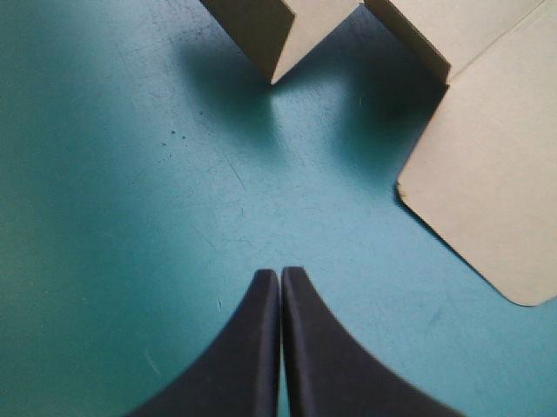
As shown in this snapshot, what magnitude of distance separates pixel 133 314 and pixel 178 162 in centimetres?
11.8

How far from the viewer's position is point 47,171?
1.075 ft

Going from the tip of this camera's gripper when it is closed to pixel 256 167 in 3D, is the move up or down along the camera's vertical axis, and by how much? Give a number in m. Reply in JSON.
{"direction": "up", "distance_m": 0.047}

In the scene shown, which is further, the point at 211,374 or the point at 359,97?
the point at 359,97

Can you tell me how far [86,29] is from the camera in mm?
402

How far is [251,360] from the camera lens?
74mm

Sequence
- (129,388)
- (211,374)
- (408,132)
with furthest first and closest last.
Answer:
(408,132)
(129,388)
(211,374)

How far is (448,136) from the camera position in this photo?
13.71 inches

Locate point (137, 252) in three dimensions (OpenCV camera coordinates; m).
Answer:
(-0.095, 0.045, 0.299)

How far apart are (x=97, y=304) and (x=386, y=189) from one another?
0.221 metres

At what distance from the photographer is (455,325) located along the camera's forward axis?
0.933ft

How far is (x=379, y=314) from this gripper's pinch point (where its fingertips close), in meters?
0.186

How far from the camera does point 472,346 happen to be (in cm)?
27.9

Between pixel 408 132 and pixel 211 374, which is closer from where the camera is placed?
pixel 211 374

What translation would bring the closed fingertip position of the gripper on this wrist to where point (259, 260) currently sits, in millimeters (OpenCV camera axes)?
(-12, 20, 181)

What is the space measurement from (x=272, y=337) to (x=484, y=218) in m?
0.280

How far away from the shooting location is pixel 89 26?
0.404 m

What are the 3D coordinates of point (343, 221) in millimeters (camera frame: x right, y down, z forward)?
(51, 26, 318)

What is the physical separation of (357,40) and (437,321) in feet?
0.862

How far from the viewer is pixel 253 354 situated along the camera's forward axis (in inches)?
2.98

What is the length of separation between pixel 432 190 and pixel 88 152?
0.268 meters

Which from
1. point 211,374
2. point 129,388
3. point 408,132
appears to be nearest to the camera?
point 211,374

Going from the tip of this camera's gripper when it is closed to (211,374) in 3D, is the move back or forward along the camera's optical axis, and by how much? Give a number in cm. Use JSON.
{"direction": "back", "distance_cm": 5.0}

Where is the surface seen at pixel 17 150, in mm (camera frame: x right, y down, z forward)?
(-198, -28, 336)

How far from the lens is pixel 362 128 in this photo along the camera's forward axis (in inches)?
14.23

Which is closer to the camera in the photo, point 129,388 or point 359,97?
point 129,388
